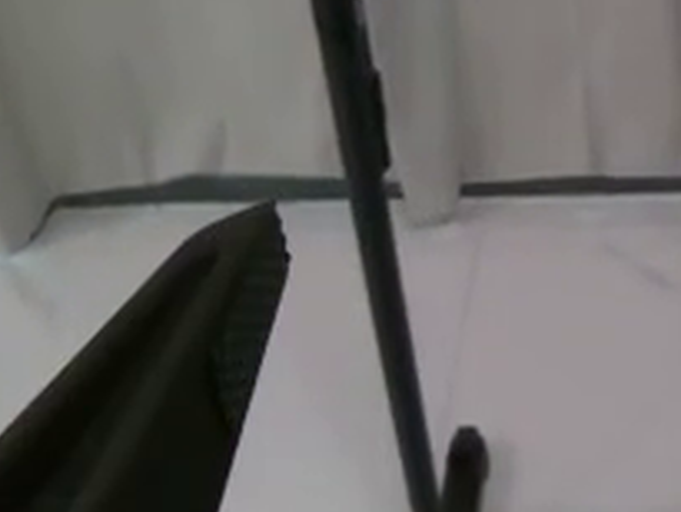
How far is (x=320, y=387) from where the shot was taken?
1.256 meters

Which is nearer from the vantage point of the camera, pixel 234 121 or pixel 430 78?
pixel 430 78

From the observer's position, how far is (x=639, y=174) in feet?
4.765

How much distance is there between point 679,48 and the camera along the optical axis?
4.431 feet

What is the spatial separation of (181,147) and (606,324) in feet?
2.207

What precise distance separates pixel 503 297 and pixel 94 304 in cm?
51.3

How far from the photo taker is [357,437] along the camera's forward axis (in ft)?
3.865

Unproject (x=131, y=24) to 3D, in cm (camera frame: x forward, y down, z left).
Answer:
(152.4, -30.2, 26.0)

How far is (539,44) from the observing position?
4.636ft

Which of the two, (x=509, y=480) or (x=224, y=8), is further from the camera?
(x=224, y=8)

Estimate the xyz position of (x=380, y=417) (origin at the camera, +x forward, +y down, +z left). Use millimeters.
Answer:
(1195, 175, -48)

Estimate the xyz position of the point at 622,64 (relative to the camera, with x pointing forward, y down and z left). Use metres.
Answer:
(1.393, -0.253, -0.371)

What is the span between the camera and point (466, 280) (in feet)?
4.511

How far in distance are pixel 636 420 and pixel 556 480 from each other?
118 mm

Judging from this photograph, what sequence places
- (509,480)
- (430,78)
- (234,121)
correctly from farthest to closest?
(234,121), (430,78), (509,480)

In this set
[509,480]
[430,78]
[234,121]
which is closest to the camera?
[509,480]

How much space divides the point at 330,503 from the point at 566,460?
0.783 feet

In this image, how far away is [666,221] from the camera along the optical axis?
55.14 inches

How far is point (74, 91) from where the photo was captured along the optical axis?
5.212ft

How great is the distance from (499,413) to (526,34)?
20.76 inches

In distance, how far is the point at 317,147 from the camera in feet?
5.035

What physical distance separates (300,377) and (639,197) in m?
0.532
